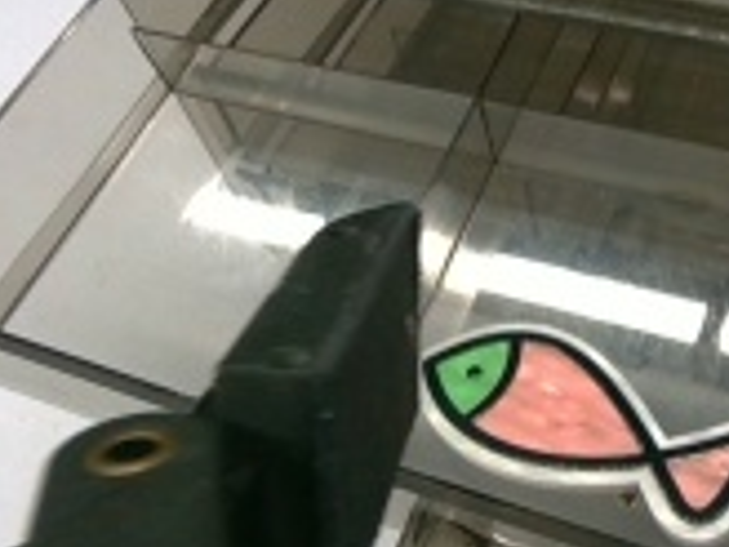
In camera coordinates, the point at column 313, row 286 has a depth of 8.4 centimetres.
In camera coordinates, the fish sticker located at column 593, row 429 has a depth of 13.4 centimetres.
In camera coordinates, the point at column 108, row 300 has a depth of 24.7 centimetres.
In camera coordinates, the point at column 664, row 24 has a depth of 13.9 centimetres.
In camera coordinates, the point at column 531, row 442 has a depth of 13.6 centimetres.
In camera coordinates, the point at column 251, row 95 has a depth of 19.9 centimetres.
A string stretched from the fish sticker located at column 593, row 429 to the point at column 251, row 95 would measure 10.2 centimetres.
